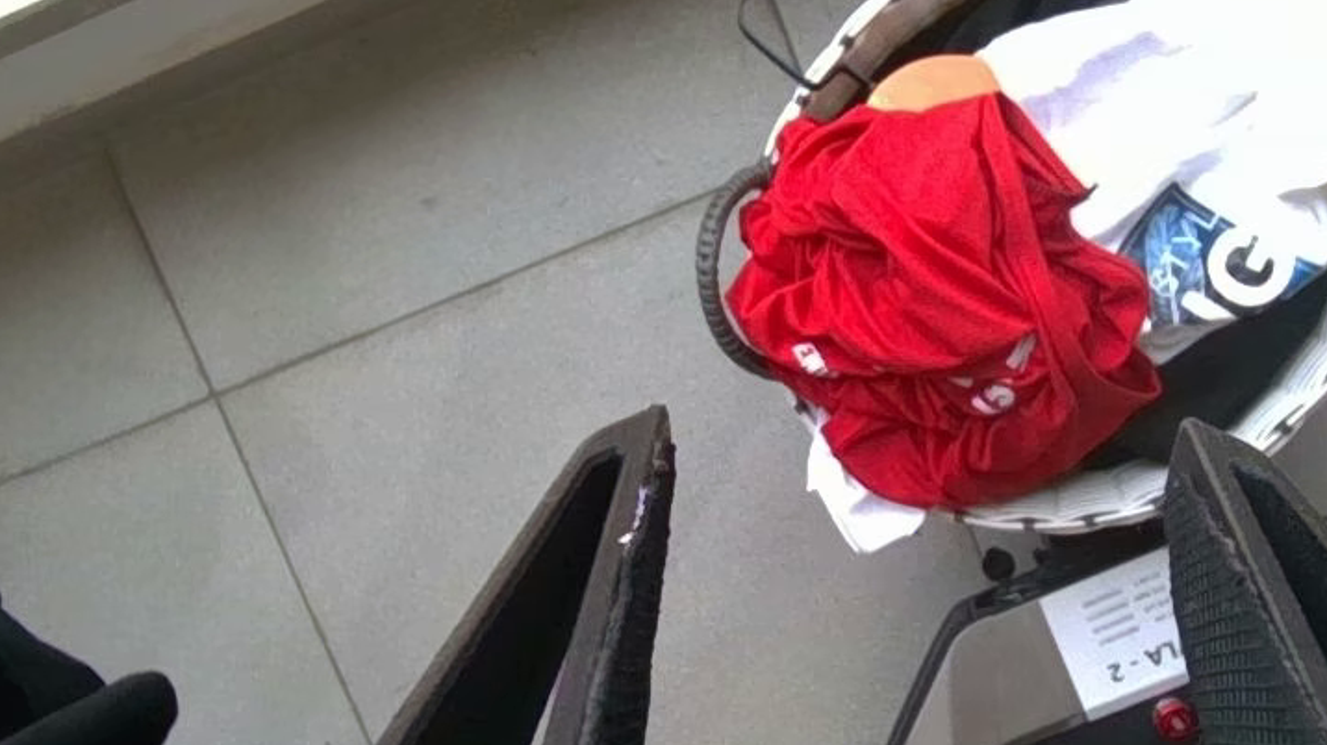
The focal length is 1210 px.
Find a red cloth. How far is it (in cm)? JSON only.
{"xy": [940, 315], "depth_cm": 65.5}
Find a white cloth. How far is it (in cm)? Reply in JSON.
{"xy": [1196, 84], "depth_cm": 73.9}
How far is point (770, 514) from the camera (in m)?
1.18
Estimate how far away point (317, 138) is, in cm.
113.1
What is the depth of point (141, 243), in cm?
115.4
